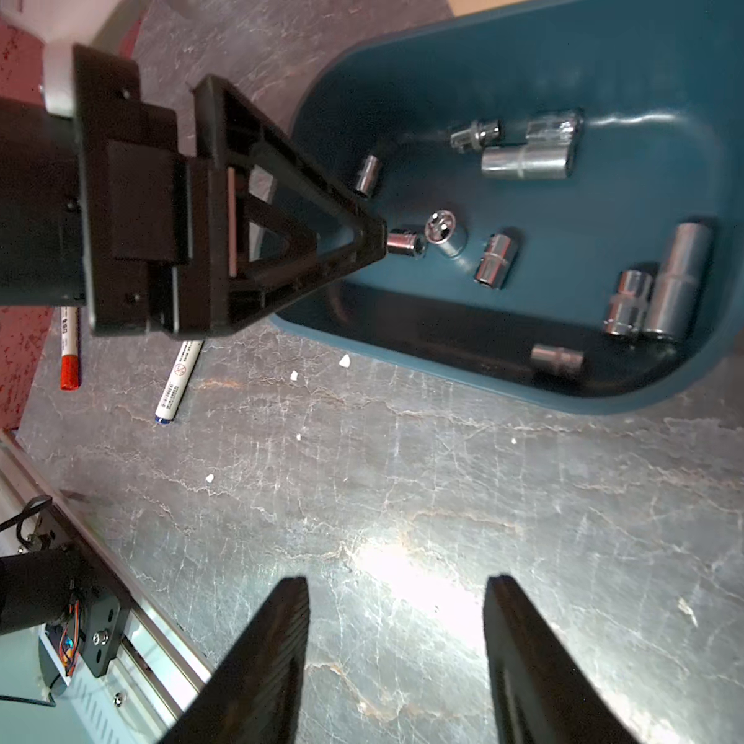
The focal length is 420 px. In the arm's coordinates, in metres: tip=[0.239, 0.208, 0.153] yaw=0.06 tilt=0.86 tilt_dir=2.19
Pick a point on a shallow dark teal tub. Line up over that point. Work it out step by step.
Shallow dark teal tub: pixel (684, 79)
Spot straight below the gripper: (539, 533)
Offset right in the image ≈ 0.086 m
Offset up in the image ≈ 0.190 m
Image right, in the arm's axes = (cos(yaw), sin(yaw)) = (cos(0.06), sin(0.06)) = (0.998, 0.060)
Image up, in the arm's axes = (-sin(yaw), cos(yaw)) = (-0.060, 0.998)
Move = offset right × image right + offset up × image up = 0.086 × (0.998, 0.060) + 0.190 × (-0.060, 0.998) = (0.074, 0.195) m
New position = tip + move = (0.239, 0.208) + (0.074, 0.195) = (0.313, 0.403) m
Distance to move = √(0.074² + 0.195²) = 0.209 m
Lined up before the move (within 0.02 m)? 0.209 ≥ 0.02, so no
